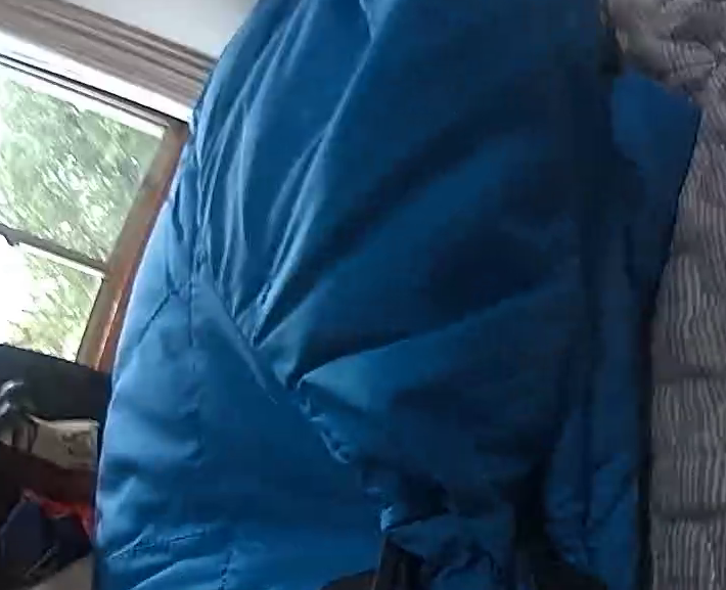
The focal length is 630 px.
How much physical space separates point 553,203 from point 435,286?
0.029 meters

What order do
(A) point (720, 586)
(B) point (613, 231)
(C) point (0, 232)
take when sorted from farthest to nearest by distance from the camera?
1. (C) point (0, 232)
2. (B) point (613, 231)
3. (A) point (720, 586)

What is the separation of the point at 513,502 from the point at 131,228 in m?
2.229

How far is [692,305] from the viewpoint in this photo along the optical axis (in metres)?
0.126

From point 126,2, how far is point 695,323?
279.5 centimetres

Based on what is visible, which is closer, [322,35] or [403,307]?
[403,307]

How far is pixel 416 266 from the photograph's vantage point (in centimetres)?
10.6

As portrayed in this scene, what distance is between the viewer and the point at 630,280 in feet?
0.418

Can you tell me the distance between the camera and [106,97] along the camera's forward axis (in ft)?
7.475

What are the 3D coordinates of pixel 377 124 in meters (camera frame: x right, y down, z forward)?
(0.002, -0.032, 0.113)

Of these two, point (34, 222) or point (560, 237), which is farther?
point (34, 222)

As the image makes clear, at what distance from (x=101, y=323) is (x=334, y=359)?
80.89 inches

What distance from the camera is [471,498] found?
0.318ft

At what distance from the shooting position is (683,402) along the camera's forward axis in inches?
4.70

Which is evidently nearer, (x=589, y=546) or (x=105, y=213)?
(x=589, y=546)

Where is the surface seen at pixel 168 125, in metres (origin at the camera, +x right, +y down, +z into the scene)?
(-0.798, -0.687, 2.376)

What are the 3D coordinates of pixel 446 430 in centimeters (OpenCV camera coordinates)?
(1.3, 2.2, 9.9)

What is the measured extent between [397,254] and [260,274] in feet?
0.128

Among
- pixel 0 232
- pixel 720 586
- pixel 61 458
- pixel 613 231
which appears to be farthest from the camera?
pixel 0 232

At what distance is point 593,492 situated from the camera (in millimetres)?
105

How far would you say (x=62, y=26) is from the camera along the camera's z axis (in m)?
2.018

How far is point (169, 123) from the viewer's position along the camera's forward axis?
2375mm

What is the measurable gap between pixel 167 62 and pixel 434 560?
241.6cm
